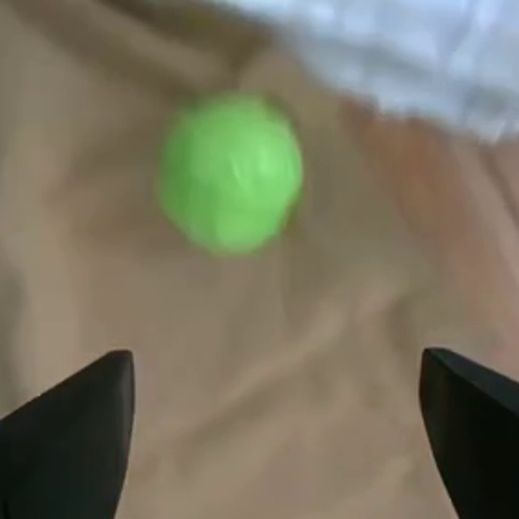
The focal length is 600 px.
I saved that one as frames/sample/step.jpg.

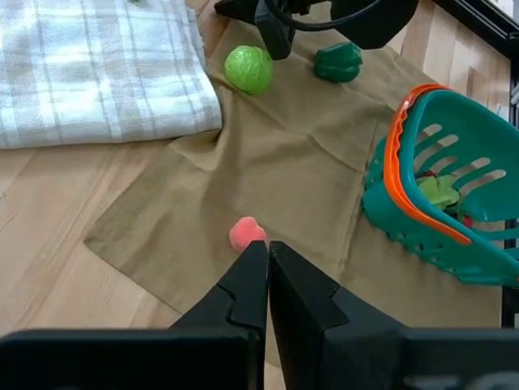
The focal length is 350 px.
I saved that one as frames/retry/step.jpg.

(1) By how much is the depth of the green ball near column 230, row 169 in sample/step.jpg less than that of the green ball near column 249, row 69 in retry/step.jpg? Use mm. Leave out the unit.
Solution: 168
